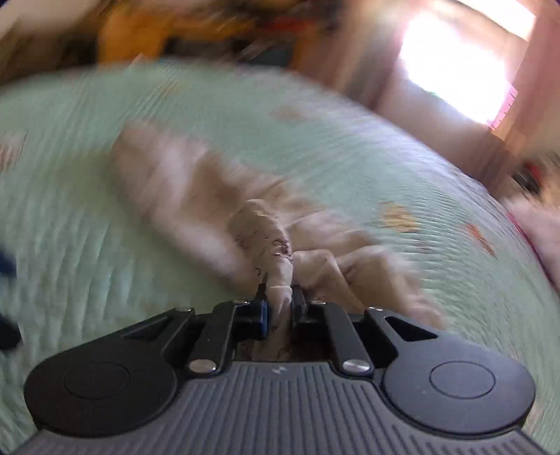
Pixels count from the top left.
### I want to know how far the spot at pixel 284,117 is from the camera. No need to be exact.
The spot at pixel 284,117 is at a depth of 625 mm.

### hey which is further back, the spot at pixel 79,304 or the spot at pixel 417,250
Comparing the spot at pixel 417,250 and the spot at pixel 79,304, the more distant object is the spot at pixel 417,250.

### What distance is the spot at pixel 132,204 from the camera at? No need to be exact.
The range from the camera to the spot at pixel 132,204 is 223 mm.

### From the spot at pixel 166,199, how far is the spot at pixel 79,304? No need to be exact.
The distance from the spot at pixel 166,199 to the spot at pixel 79,304 is 118 mm.

### How far are the spot at pixel 284,117 and the spot at pixel 439,118 from each other? No need to be exact.
The distance of the spot at pixel 284,117 from the spot at pixel 439,118 is about 1902 mm.

### Which of these is closer to the viewer: the spot at pixel 166,199 or the spot at pixel 439,118?
The nearer to the camera, of the spot at pixel 166,199 and the spot at pixel 439,118, is the spot at pixel 166,199.

